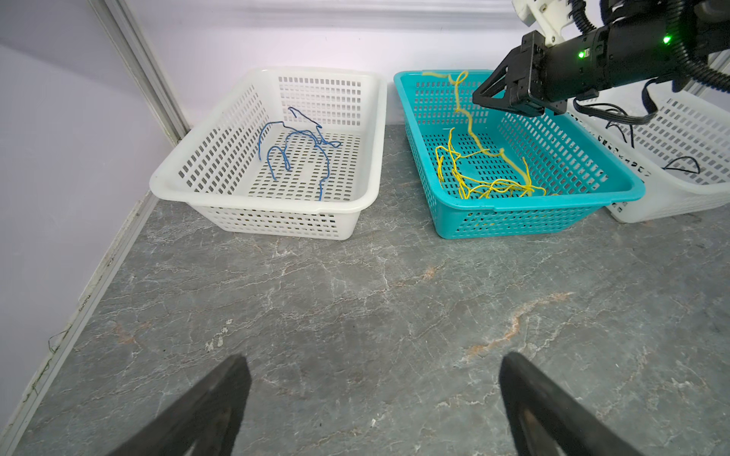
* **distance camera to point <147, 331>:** 29 centimeters.
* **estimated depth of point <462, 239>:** 38 centimeters.
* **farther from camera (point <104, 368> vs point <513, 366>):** Point <104, 368>.
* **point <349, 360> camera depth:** 28 centimeters.
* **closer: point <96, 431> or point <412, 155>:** Point <96, 431>.
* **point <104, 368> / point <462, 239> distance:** 45 centimeters.
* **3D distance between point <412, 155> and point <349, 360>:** 35 centimeters.
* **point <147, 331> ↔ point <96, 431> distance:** 8 centimeters.
